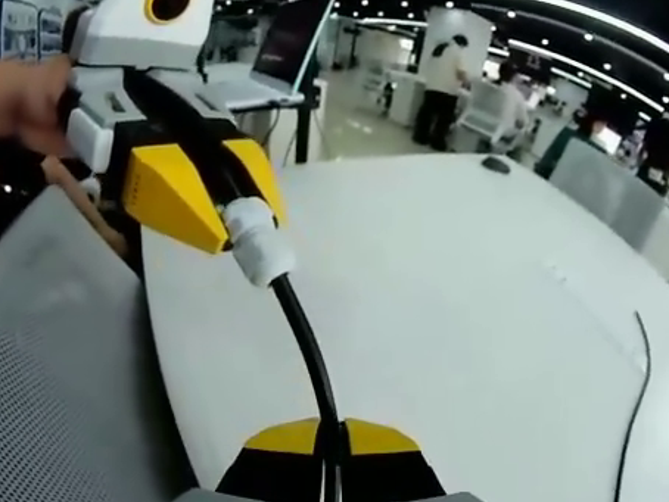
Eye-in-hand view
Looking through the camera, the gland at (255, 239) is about 0.10 meters away.
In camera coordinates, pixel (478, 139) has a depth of 2.84 meters.
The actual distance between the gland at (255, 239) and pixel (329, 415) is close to 0.07 meters.
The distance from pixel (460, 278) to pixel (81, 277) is 0.47 meters.
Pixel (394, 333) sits 0.33 meters from the camera.
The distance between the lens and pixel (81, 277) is 0.24 meters.
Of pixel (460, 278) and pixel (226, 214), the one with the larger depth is pixel (460, 278).
